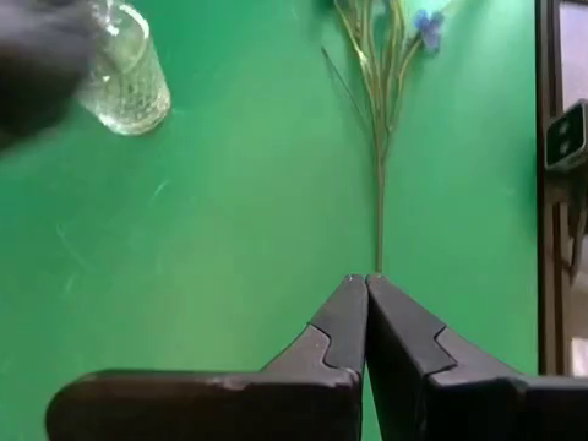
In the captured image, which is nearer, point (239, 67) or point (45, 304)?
point (45, 304)

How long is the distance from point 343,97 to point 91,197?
0.233 m

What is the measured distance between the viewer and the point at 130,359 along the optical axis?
0.292 metres

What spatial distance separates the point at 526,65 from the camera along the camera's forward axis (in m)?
0.379

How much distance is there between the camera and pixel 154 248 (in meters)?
0.318

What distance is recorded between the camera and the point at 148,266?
313 millimetres

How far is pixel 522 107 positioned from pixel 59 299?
430 mm

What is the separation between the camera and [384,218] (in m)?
0.329

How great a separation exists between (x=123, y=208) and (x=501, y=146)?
33.3 centimetres

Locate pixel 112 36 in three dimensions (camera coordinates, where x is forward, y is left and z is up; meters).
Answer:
(0.276, 0.123, 0.125)

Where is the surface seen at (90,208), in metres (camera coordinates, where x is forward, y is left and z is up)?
(0.327, 0.164, 0.009)

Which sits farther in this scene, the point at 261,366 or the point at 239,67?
the point at 239,67

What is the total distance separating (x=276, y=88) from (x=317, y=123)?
0.168 feet

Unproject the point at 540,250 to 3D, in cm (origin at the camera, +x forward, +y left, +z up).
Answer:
(31.9, -20.7, -2.5)

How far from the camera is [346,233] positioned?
12.79 inches

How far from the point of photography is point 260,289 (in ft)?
1.016

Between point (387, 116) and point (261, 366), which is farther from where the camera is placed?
point (387, 116)

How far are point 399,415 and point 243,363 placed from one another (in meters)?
0.246

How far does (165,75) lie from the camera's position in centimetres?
36.7

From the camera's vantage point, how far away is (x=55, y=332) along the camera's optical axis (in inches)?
11.69

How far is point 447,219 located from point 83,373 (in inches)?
11.98
